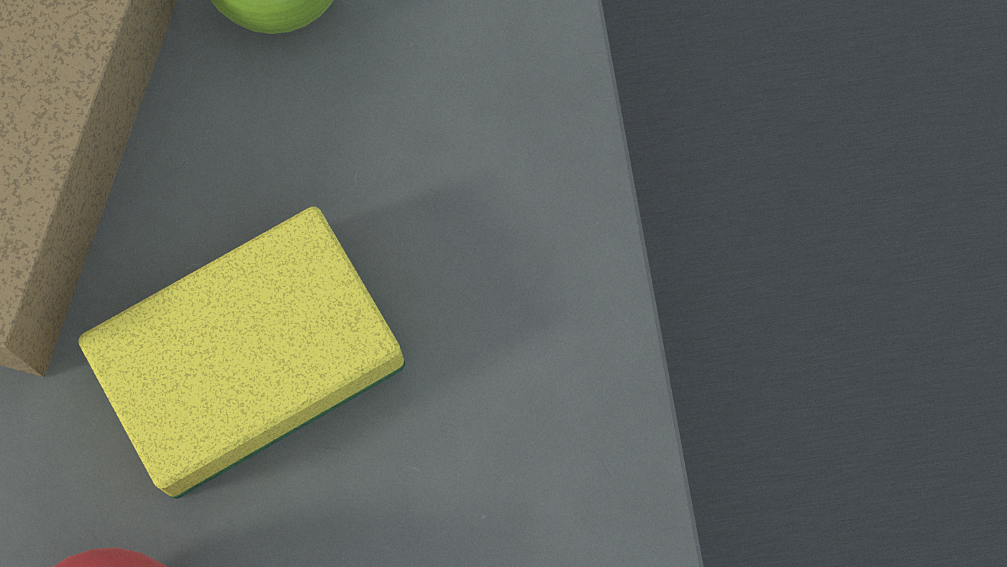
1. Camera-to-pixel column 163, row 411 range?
~0.739 metres
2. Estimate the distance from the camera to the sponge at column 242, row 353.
~0.745 metres
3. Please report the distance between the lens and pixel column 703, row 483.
~1.429 metres
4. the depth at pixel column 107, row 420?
~0.773 metres
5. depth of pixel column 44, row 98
~0.745 metres
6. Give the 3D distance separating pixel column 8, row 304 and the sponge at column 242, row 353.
~0.094 metres
